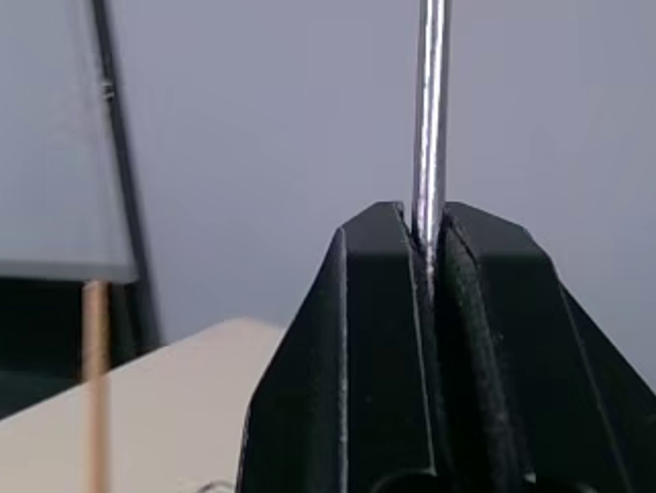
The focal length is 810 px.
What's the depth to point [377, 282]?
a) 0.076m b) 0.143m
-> a
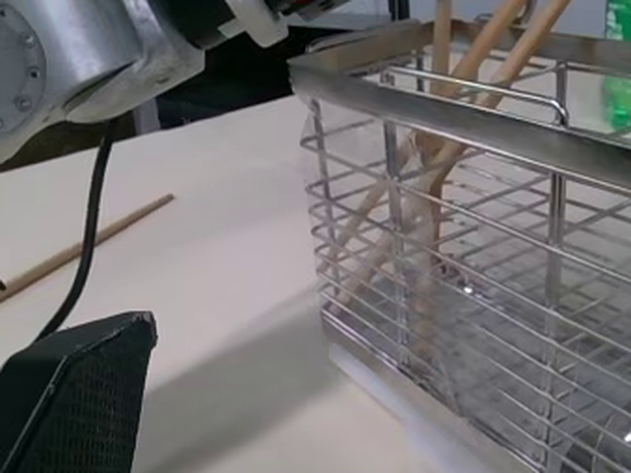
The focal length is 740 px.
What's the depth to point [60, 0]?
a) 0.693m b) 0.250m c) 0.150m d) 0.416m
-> b
